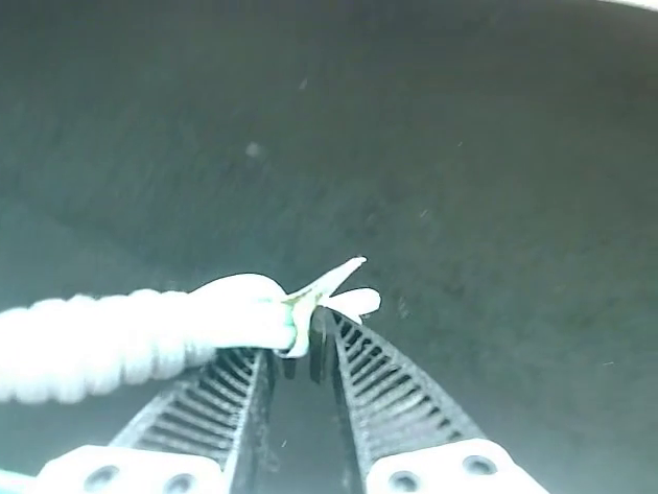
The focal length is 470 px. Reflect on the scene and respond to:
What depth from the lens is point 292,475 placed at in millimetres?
219

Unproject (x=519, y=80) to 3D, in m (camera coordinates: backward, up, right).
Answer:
(-0.308, 0.108, 0.123)

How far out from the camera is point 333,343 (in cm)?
12.2

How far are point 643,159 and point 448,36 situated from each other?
0.147m

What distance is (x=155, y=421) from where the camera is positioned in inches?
3.51

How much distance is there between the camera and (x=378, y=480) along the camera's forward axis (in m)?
0.075

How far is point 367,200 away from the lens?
26.8cm

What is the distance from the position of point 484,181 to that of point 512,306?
7.7 cm

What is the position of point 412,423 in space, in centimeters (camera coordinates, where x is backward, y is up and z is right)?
(-9.0, -3.3, 1.6)

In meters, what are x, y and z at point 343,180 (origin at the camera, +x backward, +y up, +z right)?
(-0.273, 0.039, 0.008)

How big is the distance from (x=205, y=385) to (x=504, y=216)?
21.2 cm

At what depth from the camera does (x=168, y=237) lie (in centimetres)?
26.6

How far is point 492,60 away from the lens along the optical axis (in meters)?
0.317

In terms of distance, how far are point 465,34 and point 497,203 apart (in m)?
0.135

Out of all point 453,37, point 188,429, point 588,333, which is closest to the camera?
point 188,429

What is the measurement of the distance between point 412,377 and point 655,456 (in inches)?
7.02

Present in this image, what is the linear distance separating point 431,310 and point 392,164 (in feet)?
0.295

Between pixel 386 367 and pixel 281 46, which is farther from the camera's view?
pixel 281 46

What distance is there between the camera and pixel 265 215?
26.4cm

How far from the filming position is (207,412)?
94mm

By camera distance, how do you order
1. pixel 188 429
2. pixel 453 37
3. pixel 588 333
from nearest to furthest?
pixel 188 429
pixel 588 333
pixel 453 37

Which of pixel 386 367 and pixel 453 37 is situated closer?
pixel 386 367

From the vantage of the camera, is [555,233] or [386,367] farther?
[555,233]
